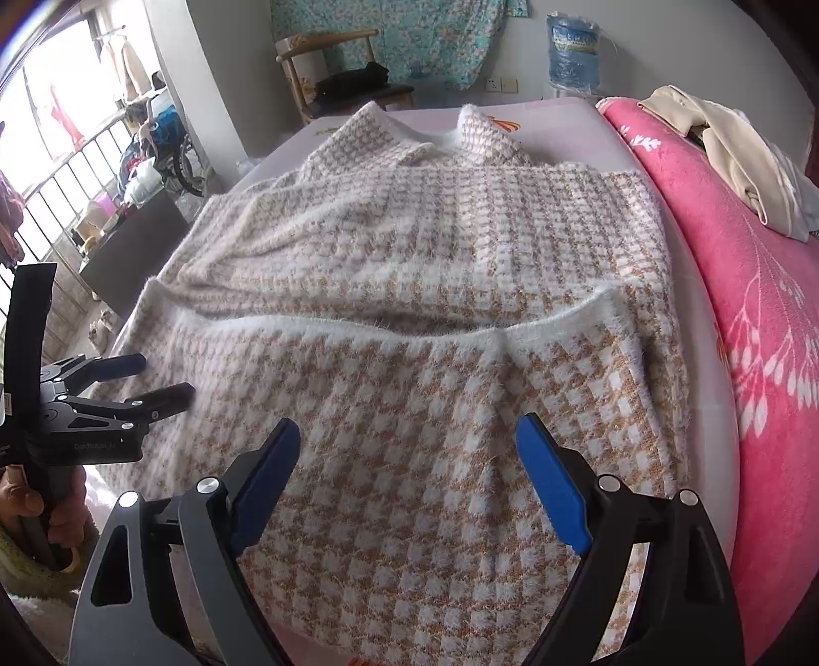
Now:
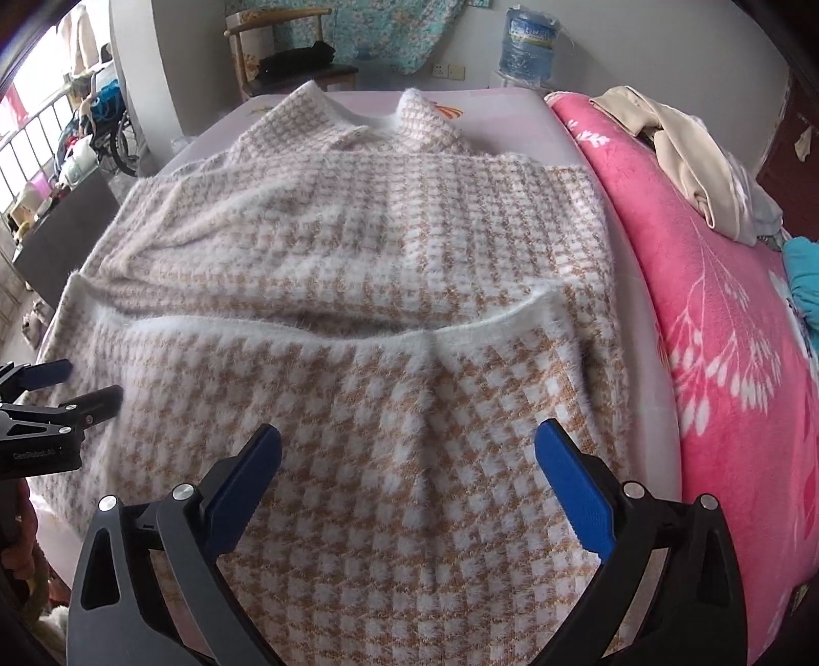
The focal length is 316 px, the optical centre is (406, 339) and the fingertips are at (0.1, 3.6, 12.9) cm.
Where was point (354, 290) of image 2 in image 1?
[431, 291]
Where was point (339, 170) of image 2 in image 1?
[409, 184]
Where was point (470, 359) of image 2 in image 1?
[538, 355]
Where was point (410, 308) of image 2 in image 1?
[482, 307]
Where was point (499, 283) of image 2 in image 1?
[564, 284]
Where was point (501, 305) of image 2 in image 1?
[566, 303]
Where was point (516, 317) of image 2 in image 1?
[580, 313]
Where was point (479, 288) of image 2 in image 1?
[545, 288]
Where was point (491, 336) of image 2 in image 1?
[557, 332]
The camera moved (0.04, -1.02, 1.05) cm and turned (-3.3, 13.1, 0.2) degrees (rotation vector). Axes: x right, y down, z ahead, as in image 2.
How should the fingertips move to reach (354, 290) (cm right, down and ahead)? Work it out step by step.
In image 1: (431, 291)
Lens distortion: small
Corrected for the turn = (431, 291) rotated by (3.3, -13.1, -0.2) degrees = (358, 272)
Shift in y = 272 - 290 = -18 px
Pixels from centre = 272 - 339 = -67 px
Depth = (focal length · move down - pixels from centre · move ahead) / shift = (316 · (-1.02) - (-67) · 1.05) / (-18) = (-322.32 - (-70.35)) / (-18) = -251.97 / (-18) = 14.0 cm
Right of the camera = (x - centre x) · depth / focal length = (354 - 406) · 14.0 / 316 = -2.3 cm
Down from the camera = (y - centre y) · depth / focal length = (290 - 339) · 14.0 / 316 = -2.2 cm
From the fingertips = (right, down, depth) - fingertips = (-2.3, -2.2, 14.0) - (0.1, 3.6, 12.9) = (-2.4, -5.8, 1.1) cm
Would closing now pinch that exact spot? no
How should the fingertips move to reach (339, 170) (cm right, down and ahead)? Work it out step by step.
In image 1: (409, 184)
Lens distortion: too large to triangulate
Depth by eye ≈ 21.2 cm
Right of the camera ≈ -5.1 cm
Down from the camera ≈ -12.9 cm
From the fingertips = (right, down, depth) - fingertips = (-5.1, -12.9, 21.2) - (0.1, 3.6, 12.9) = (-5.2, -16.5, 8.3) cm
Would closing now pinch that exact spot? no
